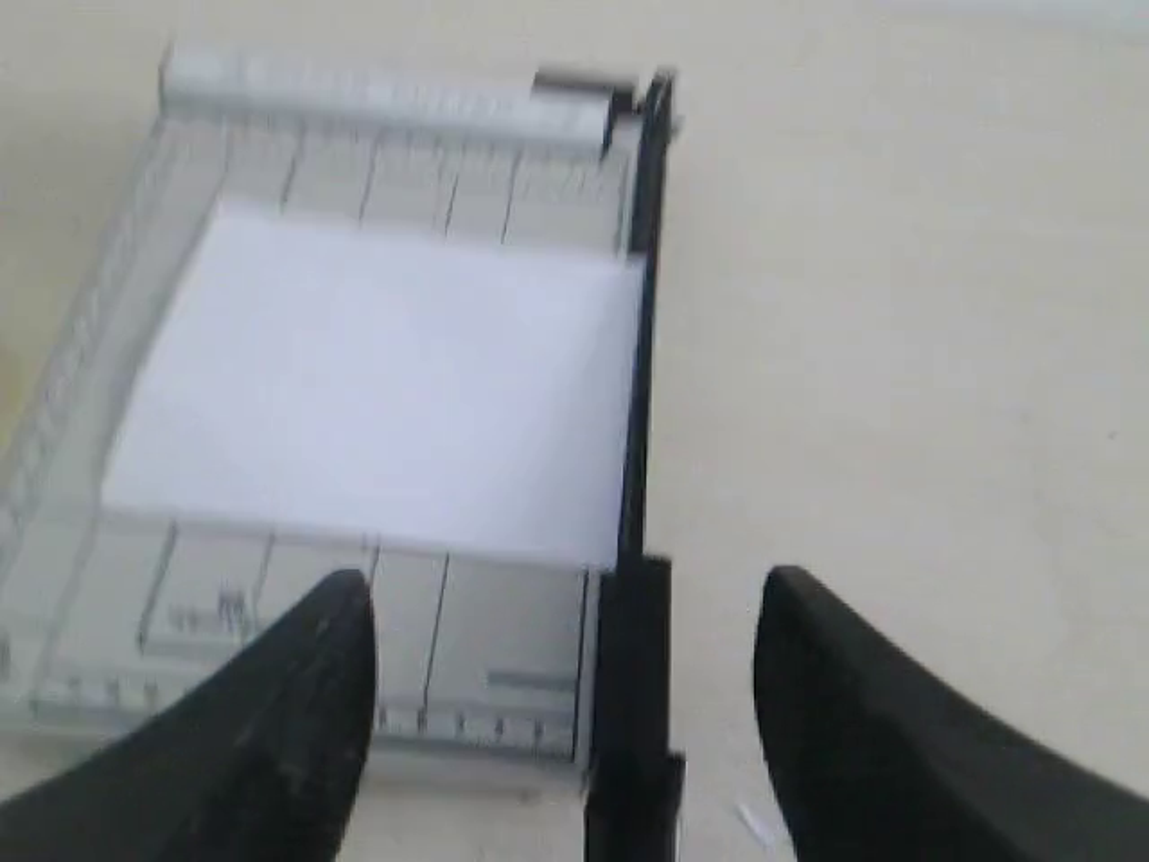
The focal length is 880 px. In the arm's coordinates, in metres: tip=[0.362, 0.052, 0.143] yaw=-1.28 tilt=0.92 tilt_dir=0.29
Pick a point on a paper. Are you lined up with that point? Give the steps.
Paper: at (413, 390)
Going straight down, the gripper lands at: (557, 792)
Gap right in the picture ~ -0.049 m
Gap up in the picture ~ 0.117 m
Picture right, in the arm's axes = (cos(yaw), sin(yaw)) = (cos(-1.28), sin(-1.28)) = (0.287, -0.958)
Picture up, in the arm's axes = (-sin(yaw), cos(yaw)) = (0.958, 0.287)
Move = gap right * picture right + gap up * picture up = -0.049 * (0.287, -0.958) + 0.117 * (0.958, 0.287) = (0.098, 0.081) m
New position = tip + move = (0.362, 0.052) + (0.098, 0.081) = (0.460, 0.133) m
Distance to move = sqrt(0.098**2 + 0.081**2) = 0.127 m
Lined up (within 0.02 m)? 0.127 >= 0.02, so no
